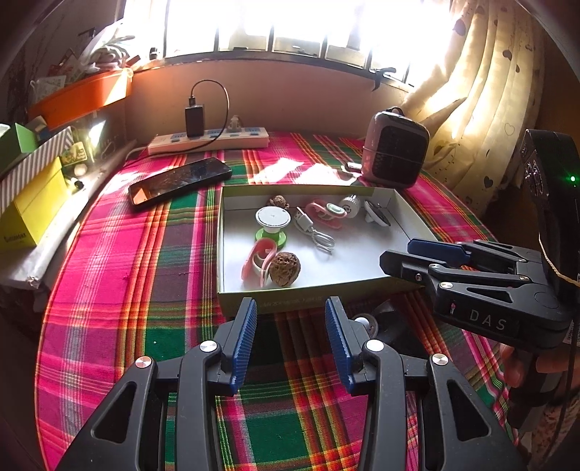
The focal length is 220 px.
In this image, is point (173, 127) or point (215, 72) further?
point (173, 127)

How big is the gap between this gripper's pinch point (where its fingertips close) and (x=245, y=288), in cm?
7.1

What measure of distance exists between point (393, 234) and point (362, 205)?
61 millimetres

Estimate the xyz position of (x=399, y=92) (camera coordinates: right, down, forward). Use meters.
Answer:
(0.330, -0.462, 0.496)

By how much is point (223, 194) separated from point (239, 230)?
0.157 ft

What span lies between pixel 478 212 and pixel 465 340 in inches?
34.53

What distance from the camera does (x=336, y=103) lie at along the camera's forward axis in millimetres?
516

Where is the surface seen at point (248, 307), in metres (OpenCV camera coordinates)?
(-0.021, 0.031, 0.107)

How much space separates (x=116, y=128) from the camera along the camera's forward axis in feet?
1.213

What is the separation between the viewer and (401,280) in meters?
0.185

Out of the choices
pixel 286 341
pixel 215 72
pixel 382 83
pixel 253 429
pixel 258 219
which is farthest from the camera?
pixel 382 83

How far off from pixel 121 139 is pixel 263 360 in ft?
1.992

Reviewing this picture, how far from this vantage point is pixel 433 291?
102 millimetres

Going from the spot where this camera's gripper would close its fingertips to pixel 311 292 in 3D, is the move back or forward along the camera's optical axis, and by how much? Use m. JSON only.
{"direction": "forward", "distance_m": 0.032}

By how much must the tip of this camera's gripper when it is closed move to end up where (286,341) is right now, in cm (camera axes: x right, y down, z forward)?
(-0.3, 4.0, 3.5)

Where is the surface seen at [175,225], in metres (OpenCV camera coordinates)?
(-0.134, -0.024, 0.238)

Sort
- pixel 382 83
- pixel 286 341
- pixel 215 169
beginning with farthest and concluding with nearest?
pixel 382 83, pixel 215 169, pixel 286 341

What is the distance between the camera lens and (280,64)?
16.67 inches

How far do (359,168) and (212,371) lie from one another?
0.417 meters

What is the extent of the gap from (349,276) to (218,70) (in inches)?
21.83

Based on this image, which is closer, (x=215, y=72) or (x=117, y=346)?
(x=117, y=346)

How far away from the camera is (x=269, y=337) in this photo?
165 millimetres

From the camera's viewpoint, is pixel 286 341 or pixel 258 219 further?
pixel 258 219

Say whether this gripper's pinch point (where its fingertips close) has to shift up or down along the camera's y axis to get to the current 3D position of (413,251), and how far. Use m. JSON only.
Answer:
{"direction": "up", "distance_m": 0.030}

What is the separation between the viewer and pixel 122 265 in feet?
0.617

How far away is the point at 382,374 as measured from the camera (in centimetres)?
6.1

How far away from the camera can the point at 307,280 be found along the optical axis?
0.208 meters
